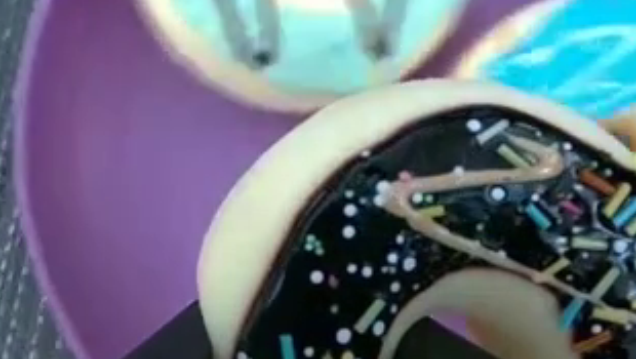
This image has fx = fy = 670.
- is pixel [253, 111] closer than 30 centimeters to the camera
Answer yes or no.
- Yes
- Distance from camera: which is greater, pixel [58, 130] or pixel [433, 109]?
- I'd go with pixel [58, 130].
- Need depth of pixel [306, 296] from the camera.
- I'd estimate 8.4 centimeters.
